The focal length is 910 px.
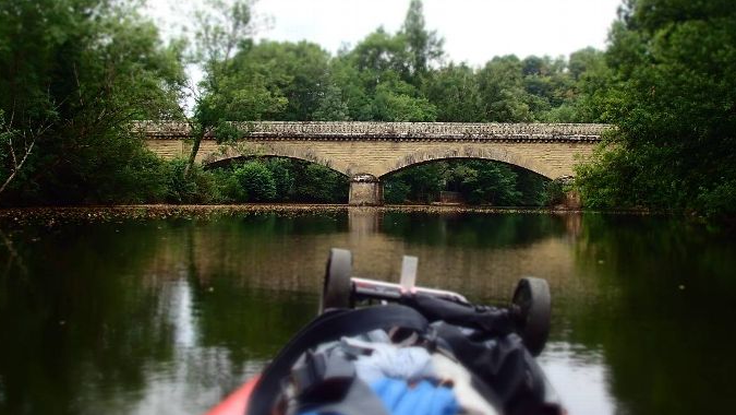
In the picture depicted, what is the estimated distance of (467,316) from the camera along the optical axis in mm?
3735

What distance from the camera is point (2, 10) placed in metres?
14.8

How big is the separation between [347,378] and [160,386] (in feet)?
7.51

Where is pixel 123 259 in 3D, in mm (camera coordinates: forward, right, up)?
(9823, -2589, -544)

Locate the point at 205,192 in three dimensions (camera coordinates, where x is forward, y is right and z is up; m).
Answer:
(26.02, -4.59, 0.43)

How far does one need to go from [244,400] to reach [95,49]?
15806 mm

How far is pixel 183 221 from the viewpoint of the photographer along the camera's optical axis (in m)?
17.2

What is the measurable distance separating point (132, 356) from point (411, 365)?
2.71 m

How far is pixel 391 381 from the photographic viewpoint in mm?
2512

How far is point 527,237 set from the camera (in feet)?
51.3

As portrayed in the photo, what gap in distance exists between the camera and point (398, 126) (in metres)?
29.2

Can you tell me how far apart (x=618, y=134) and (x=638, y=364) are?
41.6ft

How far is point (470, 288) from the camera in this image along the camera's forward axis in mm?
8053

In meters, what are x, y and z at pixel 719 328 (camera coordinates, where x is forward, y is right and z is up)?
(6.34, 2.45, -0.84)

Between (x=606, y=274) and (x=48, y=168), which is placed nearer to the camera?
(x=606, y=274)

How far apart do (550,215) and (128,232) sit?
15.3 meters

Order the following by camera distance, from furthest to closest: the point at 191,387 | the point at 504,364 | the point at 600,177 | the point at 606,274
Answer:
the point at 600,177, the point at 606,274, the point at 191,387, the point at 504,364

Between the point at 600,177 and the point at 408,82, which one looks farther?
the point at 408,82

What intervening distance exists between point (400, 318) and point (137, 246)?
8.81 meters

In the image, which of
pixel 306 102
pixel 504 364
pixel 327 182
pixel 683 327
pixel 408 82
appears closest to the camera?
pixel 504 364

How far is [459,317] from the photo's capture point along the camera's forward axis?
147 inches

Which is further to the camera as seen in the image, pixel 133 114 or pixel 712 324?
pixel 133 114

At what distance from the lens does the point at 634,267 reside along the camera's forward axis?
10.6m
